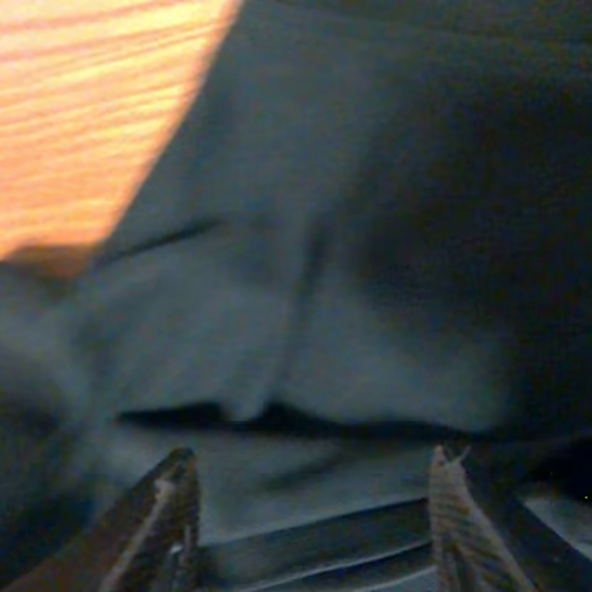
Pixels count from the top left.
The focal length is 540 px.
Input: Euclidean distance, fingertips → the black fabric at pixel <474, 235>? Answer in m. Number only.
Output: 0.088
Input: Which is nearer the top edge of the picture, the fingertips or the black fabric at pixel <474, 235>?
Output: the black fabric at pixel <474, 235>
